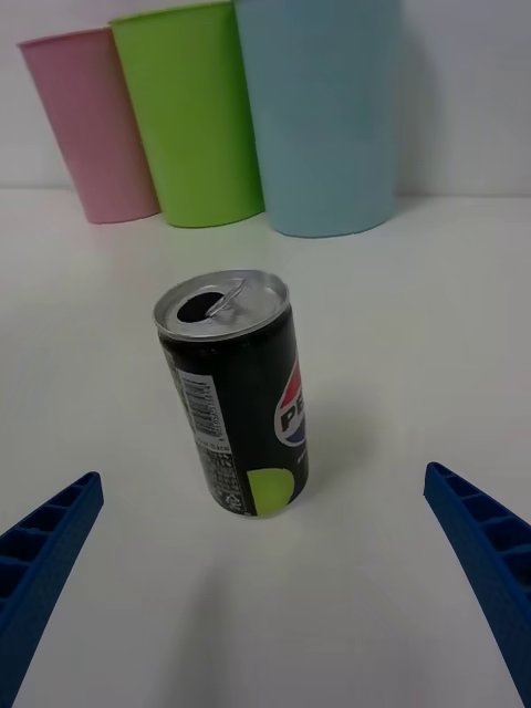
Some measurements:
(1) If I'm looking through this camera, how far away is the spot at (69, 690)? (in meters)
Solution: About 0.155 m.
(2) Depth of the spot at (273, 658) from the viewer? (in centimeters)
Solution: 15.4 cm from the camera.
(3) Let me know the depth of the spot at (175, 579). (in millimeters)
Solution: The camera is 183 mm from the spot at (175, 579).
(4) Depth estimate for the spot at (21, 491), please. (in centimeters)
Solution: I'd say 23.4 cm.
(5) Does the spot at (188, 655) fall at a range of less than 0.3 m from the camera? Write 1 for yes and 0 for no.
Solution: 1
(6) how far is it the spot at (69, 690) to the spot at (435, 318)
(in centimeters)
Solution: Close to 29.6 cm.
